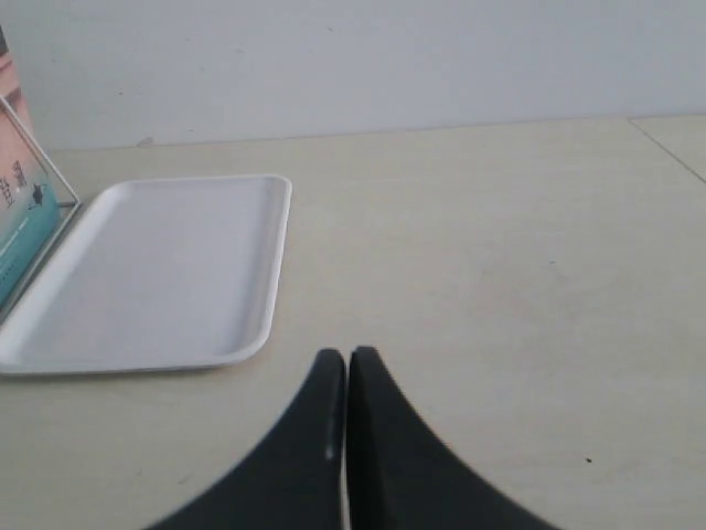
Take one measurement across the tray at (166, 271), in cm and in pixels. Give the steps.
True size ~ 19.5 cm
Opposite edges: (35, 280), (280, 269)
Size in the image = sqrt((280 - 35)**2 + (280 - 269)**2) = 245 px
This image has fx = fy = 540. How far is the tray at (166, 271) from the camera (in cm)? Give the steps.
Depth = focal length * true size / size in the image = 540 * 19.5 / 245 = 43.0 cm
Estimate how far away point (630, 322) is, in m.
0.376
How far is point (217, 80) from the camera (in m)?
0.628
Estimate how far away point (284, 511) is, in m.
0.062
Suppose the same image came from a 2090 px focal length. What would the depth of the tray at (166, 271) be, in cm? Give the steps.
Depth = focal length * true size / size in the image = 2090 * 19.5 / 245 = 166.3 cm
